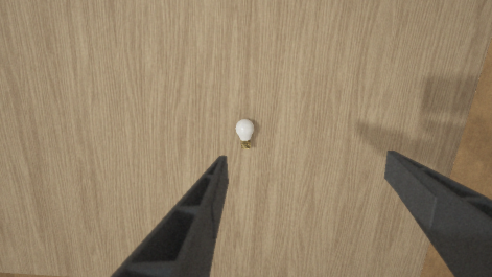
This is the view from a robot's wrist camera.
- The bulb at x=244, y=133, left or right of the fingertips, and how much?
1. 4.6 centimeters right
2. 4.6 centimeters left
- 2
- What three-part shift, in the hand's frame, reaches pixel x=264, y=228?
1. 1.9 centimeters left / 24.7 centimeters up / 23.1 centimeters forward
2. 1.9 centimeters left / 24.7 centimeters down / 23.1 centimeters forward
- 2
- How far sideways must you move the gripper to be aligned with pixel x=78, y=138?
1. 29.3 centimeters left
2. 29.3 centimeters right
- 1
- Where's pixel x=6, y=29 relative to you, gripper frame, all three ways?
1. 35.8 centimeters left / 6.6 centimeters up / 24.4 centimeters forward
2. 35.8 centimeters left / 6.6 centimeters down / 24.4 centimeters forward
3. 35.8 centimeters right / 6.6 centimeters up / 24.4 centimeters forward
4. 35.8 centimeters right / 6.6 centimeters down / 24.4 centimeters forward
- 1
